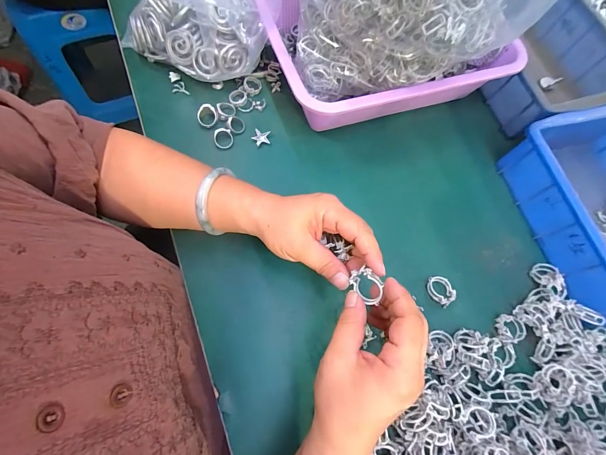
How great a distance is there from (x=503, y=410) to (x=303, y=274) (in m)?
0.23

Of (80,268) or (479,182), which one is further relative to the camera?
(479,182)

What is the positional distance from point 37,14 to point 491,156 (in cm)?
103.9

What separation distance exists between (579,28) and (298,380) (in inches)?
24.15

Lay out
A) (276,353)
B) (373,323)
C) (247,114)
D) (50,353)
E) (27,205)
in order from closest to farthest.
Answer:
(50,353) → (27,205) → (373,323) → (276,353) → (247,114)

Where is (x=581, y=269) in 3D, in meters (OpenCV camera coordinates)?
(0.300, 0.045, 0.334)

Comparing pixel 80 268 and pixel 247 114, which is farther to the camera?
pixel 247 114

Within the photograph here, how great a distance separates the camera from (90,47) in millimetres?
1153

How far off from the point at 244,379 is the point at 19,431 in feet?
0.57

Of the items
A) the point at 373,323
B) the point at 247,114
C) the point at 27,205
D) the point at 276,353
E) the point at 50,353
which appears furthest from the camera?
the point at 247,114

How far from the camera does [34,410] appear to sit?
0.15 m

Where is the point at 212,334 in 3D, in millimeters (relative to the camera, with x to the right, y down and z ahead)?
(-92, 108, 304)

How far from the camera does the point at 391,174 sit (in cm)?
38.9

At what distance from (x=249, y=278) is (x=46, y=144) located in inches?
8.24

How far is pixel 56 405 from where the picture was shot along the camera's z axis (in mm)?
162

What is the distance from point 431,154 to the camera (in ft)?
1.36

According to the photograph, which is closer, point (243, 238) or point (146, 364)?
point (146, 364)

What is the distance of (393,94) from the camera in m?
0.33

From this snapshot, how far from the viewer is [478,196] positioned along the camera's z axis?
0.41 meters

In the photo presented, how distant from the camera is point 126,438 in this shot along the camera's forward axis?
182 mm

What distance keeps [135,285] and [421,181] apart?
13.56 inches

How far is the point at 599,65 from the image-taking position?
436 millimetres

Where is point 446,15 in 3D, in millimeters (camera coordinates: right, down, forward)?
(119, -177, 251)
